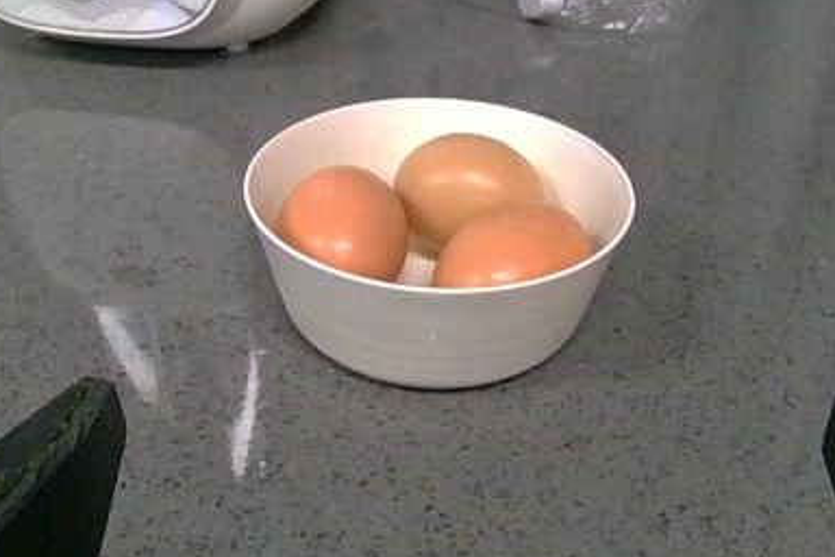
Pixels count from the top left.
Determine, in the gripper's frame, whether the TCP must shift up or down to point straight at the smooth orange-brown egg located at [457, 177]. down
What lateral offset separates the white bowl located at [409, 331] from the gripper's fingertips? 0.003 m to the left
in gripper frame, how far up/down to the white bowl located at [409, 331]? 0.071 m down
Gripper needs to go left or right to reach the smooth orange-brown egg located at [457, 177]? right
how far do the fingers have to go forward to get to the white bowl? around 0.105 m
